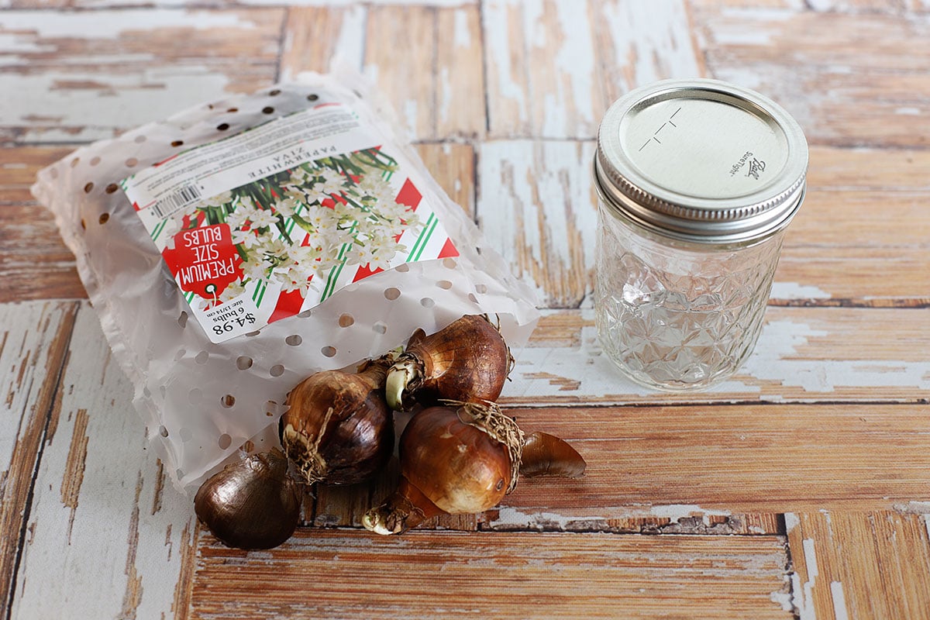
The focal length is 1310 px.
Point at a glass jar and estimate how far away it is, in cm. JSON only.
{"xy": [692, 228], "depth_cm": 45.7}
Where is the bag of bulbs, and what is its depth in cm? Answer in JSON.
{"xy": [266, 268], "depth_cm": 51.1}
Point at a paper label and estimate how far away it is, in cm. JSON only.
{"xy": [283, 218], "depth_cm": 52.5}
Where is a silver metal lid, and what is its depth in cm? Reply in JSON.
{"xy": [702, 161], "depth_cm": 46.8}
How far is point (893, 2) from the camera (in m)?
0.730
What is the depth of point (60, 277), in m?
0.573
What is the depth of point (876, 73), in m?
0.679
